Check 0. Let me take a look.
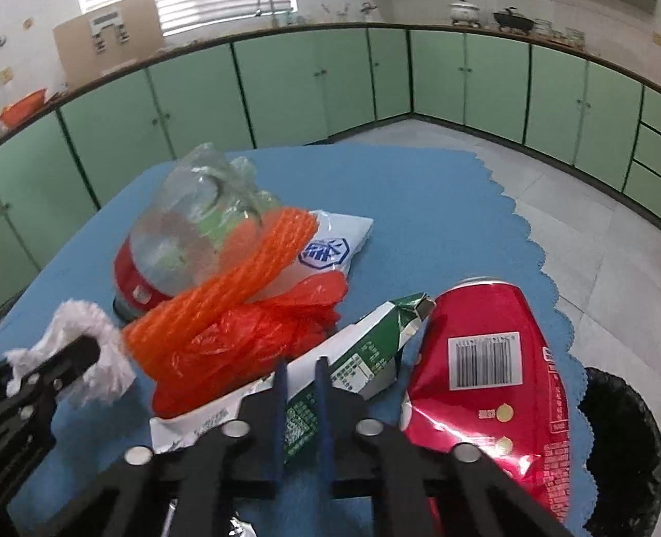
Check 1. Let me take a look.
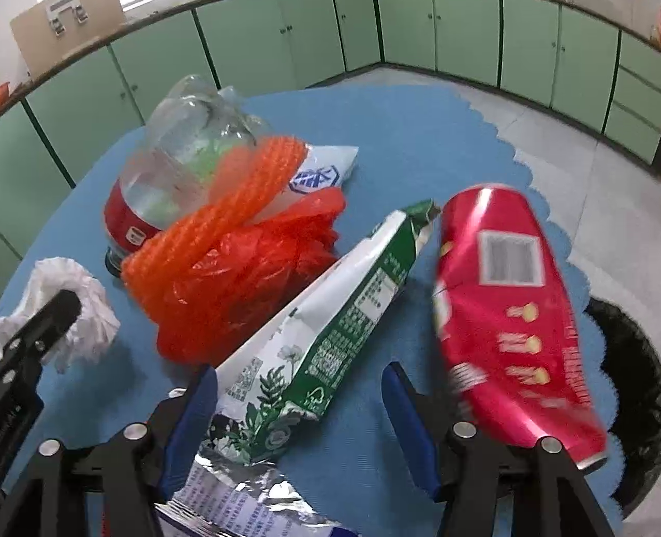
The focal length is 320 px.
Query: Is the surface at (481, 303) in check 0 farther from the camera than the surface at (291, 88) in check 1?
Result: No
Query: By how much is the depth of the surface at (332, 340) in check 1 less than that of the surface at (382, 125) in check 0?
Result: 80.5in
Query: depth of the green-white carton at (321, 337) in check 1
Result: 4.5in
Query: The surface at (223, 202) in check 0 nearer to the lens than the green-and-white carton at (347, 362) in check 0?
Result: No
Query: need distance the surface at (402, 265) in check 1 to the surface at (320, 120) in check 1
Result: 10.2in
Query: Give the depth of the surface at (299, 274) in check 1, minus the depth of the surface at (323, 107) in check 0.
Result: -63.1in
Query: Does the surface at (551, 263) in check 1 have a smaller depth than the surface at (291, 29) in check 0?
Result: Yes
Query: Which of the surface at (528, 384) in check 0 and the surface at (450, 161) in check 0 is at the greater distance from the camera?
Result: The surface at (450, 161) in check 0
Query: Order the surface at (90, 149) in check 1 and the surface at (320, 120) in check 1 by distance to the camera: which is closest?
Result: The surface at (320, 120) in check 1
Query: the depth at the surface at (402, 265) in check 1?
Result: 5.3in
